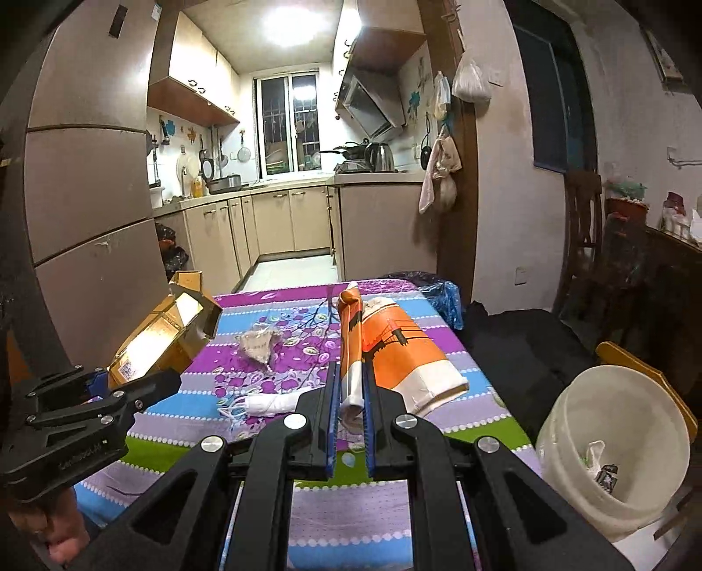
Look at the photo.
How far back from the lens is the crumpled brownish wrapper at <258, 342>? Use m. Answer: Looks like 0.380 m.
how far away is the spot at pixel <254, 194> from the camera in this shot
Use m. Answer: The camera is 2.502 m from the spot at pixel <254, 194>.
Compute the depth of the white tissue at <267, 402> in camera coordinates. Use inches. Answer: I'd estimate 11.2 in.
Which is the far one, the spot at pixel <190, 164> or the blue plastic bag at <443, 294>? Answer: The spot at pixel <190, 164> is further away.
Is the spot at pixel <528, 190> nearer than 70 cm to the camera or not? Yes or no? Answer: no
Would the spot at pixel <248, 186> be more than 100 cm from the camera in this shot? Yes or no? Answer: yes
